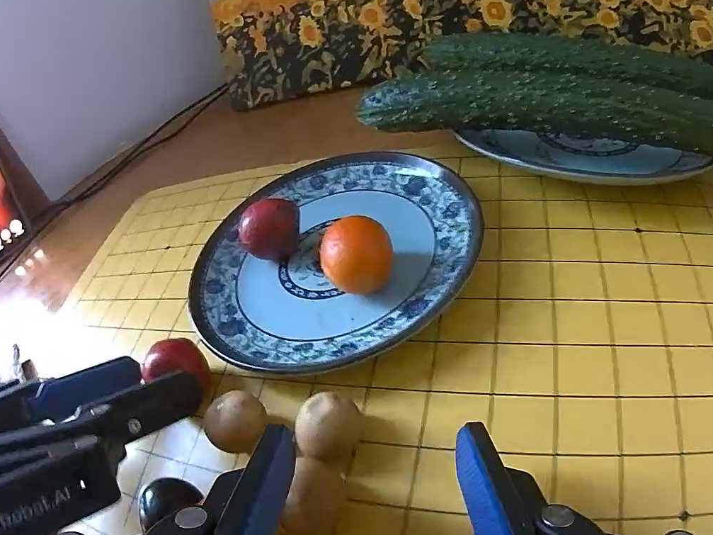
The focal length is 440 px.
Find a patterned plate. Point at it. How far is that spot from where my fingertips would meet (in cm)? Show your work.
Where the fingertips would meet: at (381, 441), depth ≈ 12.9 cm
Patterned plate: at (268, 317), depth ≈ 19.9 cm
Forward = object depth - fingertip depth = 19.9 - 12.9 = 7.0 cm
Right of the fingertips ≈ -5.2 cm
Down from the fingertips ≈ -3.8 cm
Distance = √(forward² + right² + down²) = √(7.0² + (-5.2)² + (-3.8)²) = 9.5 cm
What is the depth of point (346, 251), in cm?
17.4
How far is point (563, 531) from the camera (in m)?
0.07
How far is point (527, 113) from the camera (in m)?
0.19
